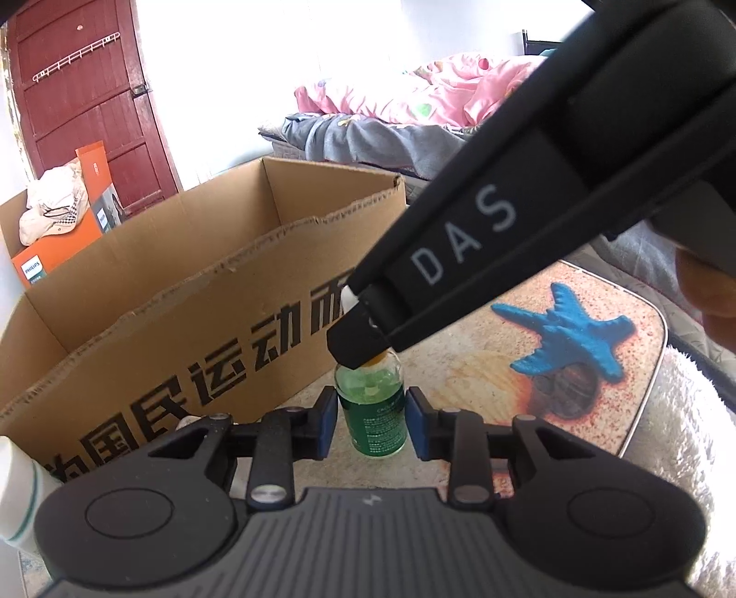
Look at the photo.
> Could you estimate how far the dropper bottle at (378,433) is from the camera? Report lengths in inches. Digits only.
5.7
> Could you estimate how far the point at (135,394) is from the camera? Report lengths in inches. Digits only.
5.6
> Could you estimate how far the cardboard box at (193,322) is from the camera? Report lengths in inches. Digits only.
6.0
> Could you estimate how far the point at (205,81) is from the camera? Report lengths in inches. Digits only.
55.5
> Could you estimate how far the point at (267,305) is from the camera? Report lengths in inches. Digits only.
7.1
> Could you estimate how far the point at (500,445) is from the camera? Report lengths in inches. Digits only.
3.6
